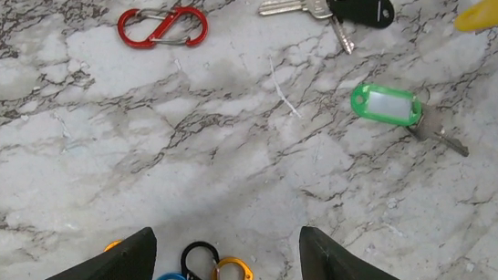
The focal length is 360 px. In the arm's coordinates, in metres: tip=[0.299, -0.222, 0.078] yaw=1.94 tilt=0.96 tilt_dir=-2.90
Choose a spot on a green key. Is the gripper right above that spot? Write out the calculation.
Green key: at (388, 104)
Going straight down, the gripper lands at: (212, 229)
Error right in the picture ≈ 0.115 m
Error up in the picture ≈ 0.080 m
Picture right, in the arm's axes = (cos(yaw), sin(yaw)) = (cos(1.94), sin(1.94)) = (-0.361, 0.933)
Picture up, in the arm's axes = (-sin(yaw), cos(yaw)) = (-0.933, -0.361)
Move = error right · picture right + error up · picture up = 0.115 · (-0.361, 0.933) + 0.080 · (-0.933, -0.361) = (-0.116, 0.078) m
Target = tip + move = (0.299, -0.222) + (-0.116, 0.078) = (0.183, -0.144) m
Distance to move = √((-0.116)² + 0.078²) = 0.140 m
Lined up (within 0.02 m)? 0.140 ≥ 0.02, so no
